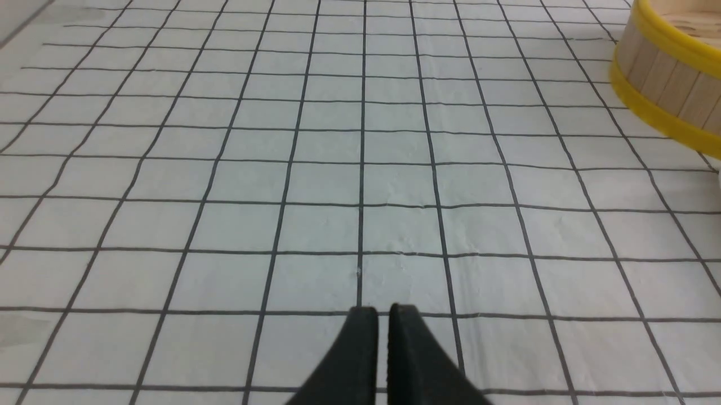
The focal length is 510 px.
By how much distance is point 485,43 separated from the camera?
0.472 metres

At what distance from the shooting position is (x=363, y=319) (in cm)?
10.6

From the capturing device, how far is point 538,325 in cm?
25.4

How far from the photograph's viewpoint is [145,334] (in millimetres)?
246

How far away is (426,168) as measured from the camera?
0.341 metres

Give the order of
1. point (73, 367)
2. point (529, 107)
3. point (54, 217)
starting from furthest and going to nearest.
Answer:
1. point (529, 107)
2. point (54, 217)
3. point (73, 367)

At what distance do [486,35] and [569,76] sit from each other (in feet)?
0.307

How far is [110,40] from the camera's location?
45.8 centimetres

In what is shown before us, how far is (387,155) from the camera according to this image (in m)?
0.350

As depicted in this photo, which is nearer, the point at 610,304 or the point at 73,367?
the point at 73,367

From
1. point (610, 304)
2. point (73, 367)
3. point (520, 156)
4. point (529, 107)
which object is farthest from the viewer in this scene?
point (529, 107)

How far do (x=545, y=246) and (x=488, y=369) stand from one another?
89mm

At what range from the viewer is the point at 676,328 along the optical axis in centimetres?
25.5

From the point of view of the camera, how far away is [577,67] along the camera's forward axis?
441 mm

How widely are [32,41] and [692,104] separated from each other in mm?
537

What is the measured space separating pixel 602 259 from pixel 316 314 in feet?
0.532

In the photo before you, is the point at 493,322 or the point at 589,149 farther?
the point at 589,149

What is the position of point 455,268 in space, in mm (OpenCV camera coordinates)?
(51, 33, 280)

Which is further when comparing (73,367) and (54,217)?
(54,217)

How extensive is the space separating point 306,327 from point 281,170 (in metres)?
0.121

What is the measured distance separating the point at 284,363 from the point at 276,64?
0.281 metres

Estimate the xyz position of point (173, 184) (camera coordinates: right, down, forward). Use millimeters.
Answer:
(-120, -15, 322)

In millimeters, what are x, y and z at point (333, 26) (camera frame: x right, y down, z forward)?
(-29, -177, 493)
